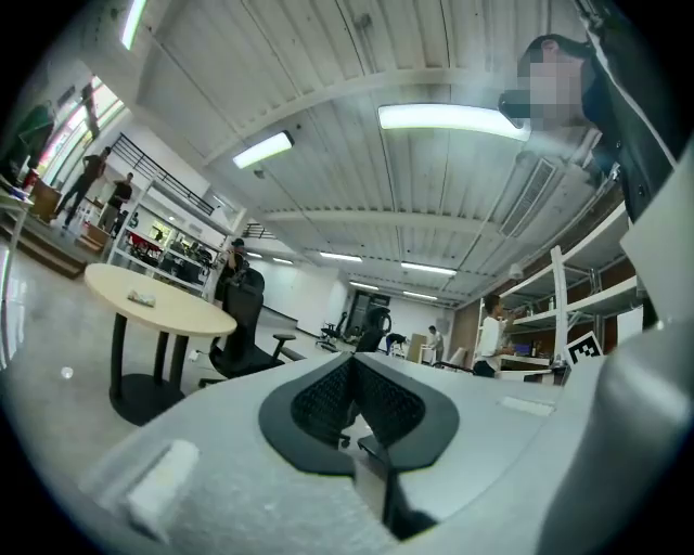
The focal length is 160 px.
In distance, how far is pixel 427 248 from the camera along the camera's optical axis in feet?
10.80

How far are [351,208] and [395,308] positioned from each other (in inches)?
172.84

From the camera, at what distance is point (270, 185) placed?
2814 millimetres

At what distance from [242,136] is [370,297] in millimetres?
5835

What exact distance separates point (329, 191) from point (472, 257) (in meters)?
3.15

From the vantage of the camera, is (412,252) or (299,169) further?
(412,252)

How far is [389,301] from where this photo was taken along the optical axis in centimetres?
611.3

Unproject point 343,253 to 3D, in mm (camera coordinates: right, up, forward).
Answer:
(-177, 585, 5047)

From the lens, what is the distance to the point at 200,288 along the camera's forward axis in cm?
257.9

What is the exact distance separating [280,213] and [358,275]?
11.741 feet

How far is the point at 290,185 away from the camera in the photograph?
2686mm

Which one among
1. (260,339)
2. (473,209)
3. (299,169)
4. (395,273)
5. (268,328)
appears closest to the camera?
(473,209)

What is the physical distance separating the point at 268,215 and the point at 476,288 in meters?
6.25

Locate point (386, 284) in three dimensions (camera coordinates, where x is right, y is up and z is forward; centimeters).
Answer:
(132.8, -44.9, 566.7)

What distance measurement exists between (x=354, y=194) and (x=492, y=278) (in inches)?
153.33

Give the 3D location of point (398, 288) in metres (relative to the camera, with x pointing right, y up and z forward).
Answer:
(1.726, -0.595, 5.539)

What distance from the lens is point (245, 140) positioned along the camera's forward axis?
1.81m

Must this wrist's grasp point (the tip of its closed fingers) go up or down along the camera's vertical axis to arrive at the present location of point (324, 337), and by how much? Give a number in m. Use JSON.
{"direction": "down", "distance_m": 2.113}

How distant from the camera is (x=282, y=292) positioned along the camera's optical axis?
232.18 inches

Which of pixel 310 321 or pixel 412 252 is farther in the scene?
pixel 310 321

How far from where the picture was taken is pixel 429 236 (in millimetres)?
2888

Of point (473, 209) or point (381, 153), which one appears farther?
point (473, 209)

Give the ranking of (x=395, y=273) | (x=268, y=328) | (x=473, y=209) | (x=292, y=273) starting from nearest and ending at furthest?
1. (x=473, y=209)
2. (x=268, y=328)
3. (x=395, y=273)
4. (x=292, y=273)

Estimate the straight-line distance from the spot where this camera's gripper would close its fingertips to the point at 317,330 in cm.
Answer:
558.0

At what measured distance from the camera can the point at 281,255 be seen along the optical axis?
19.103 feet

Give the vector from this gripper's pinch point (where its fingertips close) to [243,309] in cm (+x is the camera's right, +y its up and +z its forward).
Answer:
(-76.4, -21.7, 93.0)

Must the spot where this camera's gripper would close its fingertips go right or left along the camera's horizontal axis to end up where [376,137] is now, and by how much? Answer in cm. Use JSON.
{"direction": "right", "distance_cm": 29.8}
